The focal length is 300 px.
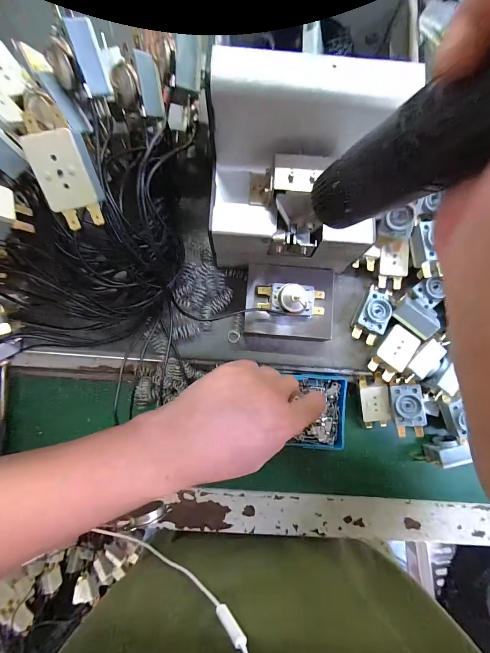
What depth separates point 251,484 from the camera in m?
0.31

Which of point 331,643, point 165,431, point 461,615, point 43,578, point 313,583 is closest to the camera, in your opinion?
point 165,431

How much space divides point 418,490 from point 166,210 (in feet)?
1.23

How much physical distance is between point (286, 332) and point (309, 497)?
0.17 meters

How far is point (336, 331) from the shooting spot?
0.30 metres

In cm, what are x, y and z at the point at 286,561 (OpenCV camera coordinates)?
(4.1, 23.5, 29.9)

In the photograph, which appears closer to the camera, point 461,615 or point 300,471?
point 300,471

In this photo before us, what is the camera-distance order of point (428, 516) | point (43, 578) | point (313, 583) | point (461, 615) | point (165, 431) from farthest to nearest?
point (43, 578)
point (461, 615)
point (428, 516)
point (313, 583)
point (165, 431)

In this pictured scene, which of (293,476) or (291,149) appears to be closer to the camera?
(291,149)

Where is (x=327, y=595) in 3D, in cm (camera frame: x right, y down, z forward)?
(7.3, 23.7, 26.3)

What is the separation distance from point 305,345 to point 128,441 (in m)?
0.18

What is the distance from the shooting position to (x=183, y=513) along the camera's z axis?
29.9 centimetres

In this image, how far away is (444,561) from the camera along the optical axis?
48.7cm

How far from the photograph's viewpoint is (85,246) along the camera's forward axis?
0.774 feet

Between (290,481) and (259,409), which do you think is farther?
(290,481)

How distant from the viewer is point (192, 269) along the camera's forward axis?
291mm

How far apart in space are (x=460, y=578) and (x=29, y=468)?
24.95 inches

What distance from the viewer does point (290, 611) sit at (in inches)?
9.98

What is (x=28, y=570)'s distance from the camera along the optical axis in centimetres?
57.4

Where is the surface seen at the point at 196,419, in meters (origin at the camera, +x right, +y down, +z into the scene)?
(-0.033, 0.064, 0.207)

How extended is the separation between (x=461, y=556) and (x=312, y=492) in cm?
37.5

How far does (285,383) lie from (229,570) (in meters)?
0.20

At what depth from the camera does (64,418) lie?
31.1 centimetres
